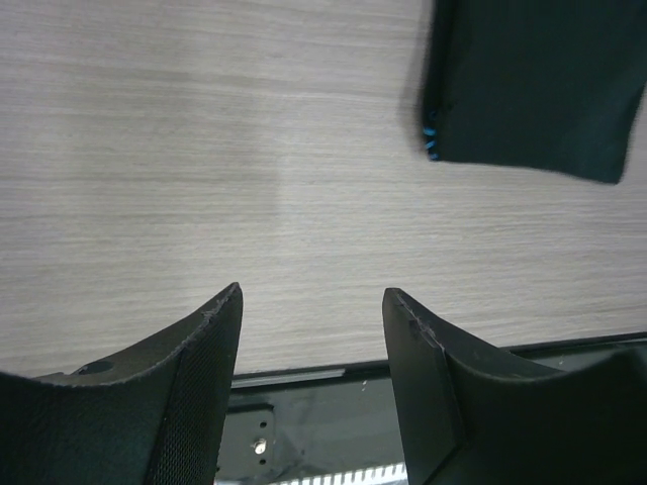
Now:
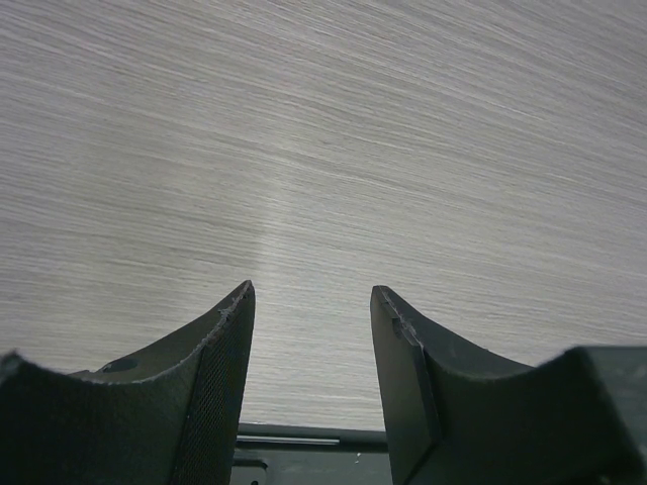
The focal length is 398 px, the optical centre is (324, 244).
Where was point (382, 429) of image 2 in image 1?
[386, 357]
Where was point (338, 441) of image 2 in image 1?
[343, 371]
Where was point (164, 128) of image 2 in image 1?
[73, 76]
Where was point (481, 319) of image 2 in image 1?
[486, 235]
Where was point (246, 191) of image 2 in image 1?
[192, 137]
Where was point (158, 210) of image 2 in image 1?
[95, 178]
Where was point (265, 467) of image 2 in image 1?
[271, 408]
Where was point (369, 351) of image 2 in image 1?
[363, 287]
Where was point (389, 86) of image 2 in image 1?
out of view
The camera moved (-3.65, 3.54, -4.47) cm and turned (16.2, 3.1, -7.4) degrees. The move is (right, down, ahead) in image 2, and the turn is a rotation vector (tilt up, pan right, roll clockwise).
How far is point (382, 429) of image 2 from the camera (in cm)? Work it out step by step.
Match in image 1: (386, 357)
Lens distortion: small
Without the rotation = (386, 357) rotated by (-16.2, -3.1, 7.4) degrees = (346, 499)
Disparity in y = 499 - 429 = 70 px
Pixels from centre = 499 - 244 = 255 px
Depth = (focal length * move down - pixels from centre * move ahead) / disparity = (398 * 3.54 - 255 * (-4.47)) / 70 = (1408.92 - (-1139.85)) / 70 = 2548.77 / 70 = 36.4 cm
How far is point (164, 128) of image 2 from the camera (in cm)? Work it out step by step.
Match in image 1: (73, 76)
Lens distortion: small
Without the rotation = (73, 76) rotated by (-16.2, -3.1, 7.4) degrees = (81, 164)
Disparity in x = 81 - 164 = -83 px
Pixels from centre = 81 - 324 = -243 px
Depth = (focal length * move right - pixels from centre * move ahead) / disparity = (398 * (-3.65) - (-243) * (-4.47)) / (-83) = (-1452.7 - 1086.21) / (-83) = -2538.91 / (-83) = 30.6 cm
